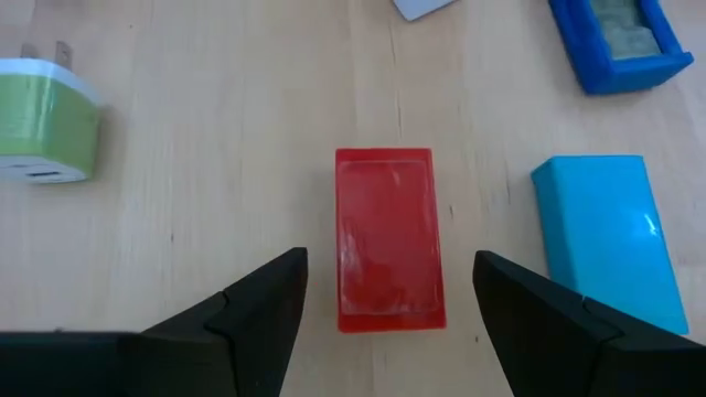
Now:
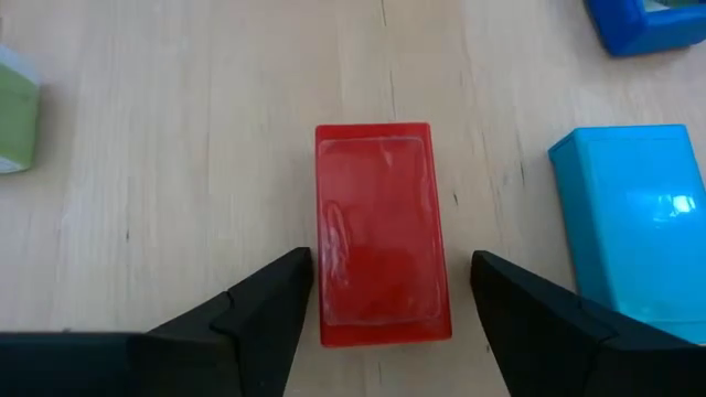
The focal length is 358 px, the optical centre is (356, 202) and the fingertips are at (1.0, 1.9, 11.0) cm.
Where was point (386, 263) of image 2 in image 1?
[393, 265]
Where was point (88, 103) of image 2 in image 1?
[139, 122]
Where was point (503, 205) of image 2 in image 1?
[492, 218]
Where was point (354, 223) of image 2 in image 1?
[368, 231]
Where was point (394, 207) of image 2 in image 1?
[401, 219]
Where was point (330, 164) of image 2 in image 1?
[348, 182]
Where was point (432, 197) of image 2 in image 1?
[432, 211]
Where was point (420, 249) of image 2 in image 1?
[422, 254]
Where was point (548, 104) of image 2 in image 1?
[532, 133]
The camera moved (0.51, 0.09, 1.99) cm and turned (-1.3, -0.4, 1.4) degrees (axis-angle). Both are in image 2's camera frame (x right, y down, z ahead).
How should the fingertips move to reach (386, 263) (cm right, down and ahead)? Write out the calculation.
In image 1: (393, 265)
Lens distortion: small
Corrected for the turn = (393, 265) rotated by (1.3, 0.4, -1.4) degrees = (397, 256)
Parallax in x = 397 - 386 = 11 px
Pixels from centre = 397 - 356 = 41 px
Depth = (focal length * move right - pixels from centre * move ahead) / parallax = (358 * 0.51 - 41 * 1.99) / 11 = (182.58 - 81.59) / 11 = 100.99 / 11 = 9.2 cm
Right of the camera = (x - centre x) * depth / focal length = (386 - 356) * 9.2 / 358 = 0.8 cm
Down from the camera = (y - centre y) * depth / focal length = (263 - 202) * 9.2 / 358 = 1.6 cm
From the fingertips = (right, down, depth) - fingertips = (0.8, 1.6, 9.2) - (1.0, 1.9, 11.0) = (-0.2, -0.3, -1.8) cm
Between the fingers? yes
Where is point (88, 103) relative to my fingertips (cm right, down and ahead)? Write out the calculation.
In image 1: (139, 122)
Lens distortion: small
Corrected for the turn = (139, 122) rotated by (1.3, 0.4, -1.4) degrees = (139, 119)
Parallax in x = 139 - 88 = 51 px
Pixels from centre = 139 - 356 = -217 px
Depth = (focal length * move right - pixels from centre * move ahead) / parallax = (358 * 0.51 - (-217) * 1.99) / 51 = (182.58 - (-431.83)) / 51 = 614.41 / 51 = 12.0 cm
Right of the camera ≈ -9.1 cm
Down from the camera ≈ -3.4 cm
From the fingertips = (right, down, depth) - fingertips = (-9.1, -3.4, 12.0) - (1.0, 1.9, 11.0) = (-10.1, -5.3, 1.0) cm
Between the fingers? no
